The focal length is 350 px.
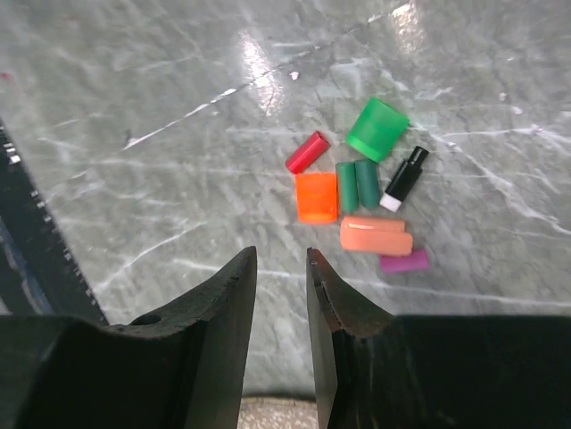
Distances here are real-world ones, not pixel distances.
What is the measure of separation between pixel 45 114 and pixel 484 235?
13.52 inches

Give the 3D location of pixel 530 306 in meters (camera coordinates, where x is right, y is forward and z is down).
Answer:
(0.152, 0.221, 0.059)

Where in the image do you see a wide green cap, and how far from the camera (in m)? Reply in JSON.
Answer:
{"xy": [376, 129], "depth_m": 0.204}

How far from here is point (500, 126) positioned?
7.80 inches

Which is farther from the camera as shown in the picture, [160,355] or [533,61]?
[533,61]

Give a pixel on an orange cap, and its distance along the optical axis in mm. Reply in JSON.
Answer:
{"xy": [317, 197], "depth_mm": 228}

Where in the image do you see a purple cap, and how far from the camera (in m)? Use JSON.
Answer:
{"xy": [402, 260], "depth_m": 0.225}

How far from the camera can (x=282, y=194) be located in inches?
9.72

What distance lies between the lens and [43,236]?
1.060 feet

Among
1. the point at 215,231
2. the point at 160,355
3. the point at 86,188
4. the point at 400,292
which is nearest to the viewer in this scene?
the point at 160,355

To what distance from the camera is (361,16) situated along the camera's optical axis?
0.662 ft

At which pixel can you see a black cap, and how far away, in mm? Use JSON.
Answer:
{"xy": [406, 172], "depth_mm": 208}

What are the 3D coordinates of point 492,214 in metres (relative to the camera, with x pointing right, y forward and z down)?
(0.122, 0.213, 0.001)

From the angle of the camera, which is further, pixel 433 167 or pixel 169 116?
pixel 169 116

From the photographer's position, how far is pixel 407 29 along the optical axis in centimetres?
19.7

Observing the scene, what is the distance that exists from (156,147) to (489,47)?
0.227 m

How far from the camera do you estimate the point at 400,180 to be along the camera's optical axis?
0.210 meters

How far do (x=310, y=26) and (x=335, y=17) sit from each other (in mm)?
16

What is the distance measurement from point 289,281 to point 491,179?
15.1 cm

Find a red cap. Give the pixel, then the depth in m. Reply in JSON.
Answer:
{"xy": [307, 152], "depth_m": 0.224}

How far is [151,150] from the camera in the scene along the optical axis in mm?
266

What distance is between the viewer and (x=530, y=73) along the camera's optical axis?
0.187 m
